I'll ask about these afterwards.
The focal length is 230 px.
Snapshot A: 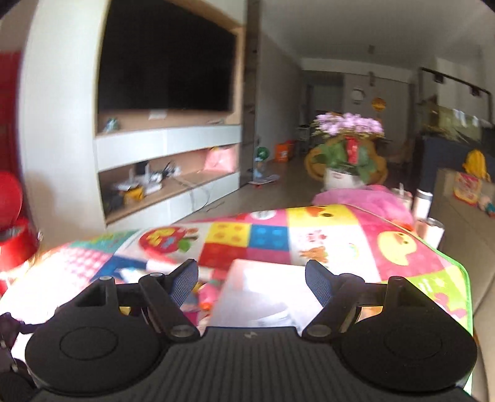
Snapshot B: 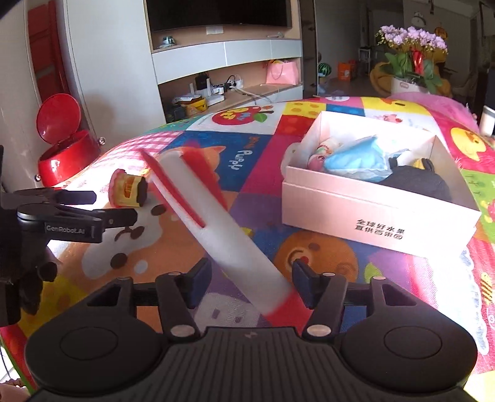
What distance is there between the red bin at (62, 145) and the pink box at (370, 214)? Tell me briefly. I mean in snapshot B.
93.9 centimetres
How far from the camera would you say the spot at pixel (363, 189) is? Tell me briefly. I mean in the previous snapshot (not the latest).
Looks like 87.5 centimetres.
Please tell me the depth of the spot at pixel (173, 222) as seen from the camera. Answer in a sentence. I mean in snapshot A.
It's about 175.3 centimetres away.
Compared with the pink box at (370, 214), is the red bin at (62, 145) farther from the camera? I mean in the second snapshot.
Yes.
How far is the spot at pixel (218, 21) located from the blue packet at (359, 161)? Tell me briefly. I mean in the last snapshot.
Straight line: 175.2 centimetres.
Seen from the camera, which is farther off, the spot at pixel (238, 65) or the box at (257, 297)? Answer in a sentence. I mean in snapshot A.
That's the spot at pixel (238, 65).
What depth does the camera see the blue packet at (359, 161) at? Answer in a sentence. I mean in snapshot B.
It's roughly 20.3 centimetres from the lens.
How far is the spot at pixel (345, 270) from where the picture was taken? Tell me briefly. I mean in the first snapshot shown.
Somewhere near 46.2 centimetres.
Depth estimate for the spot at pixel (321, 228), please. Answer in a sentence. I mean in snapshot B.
That's 21.9 centimetres.
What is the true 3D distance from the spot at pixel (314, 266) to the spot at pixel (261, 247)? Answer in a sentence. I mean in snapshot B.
That's roughly 5.4 centimetres.
